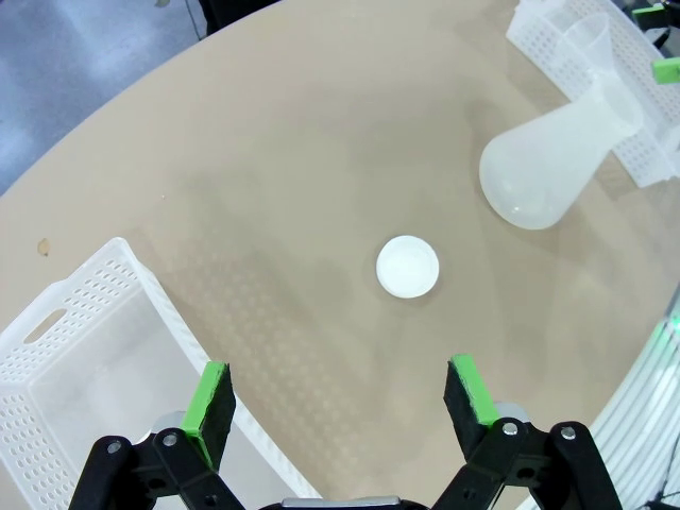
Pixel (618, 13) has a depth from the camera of 375 millimetres.
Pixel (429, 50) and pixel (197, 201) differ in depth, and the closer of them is pixel (197, 201).
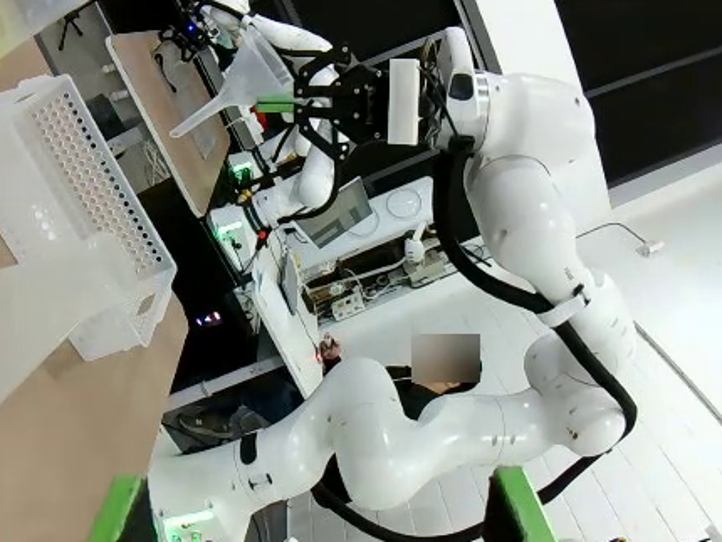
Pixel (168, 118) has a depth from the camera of 1827 millimetres.
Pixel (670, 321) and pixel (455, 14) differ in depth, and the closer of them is pixel (670, 321).
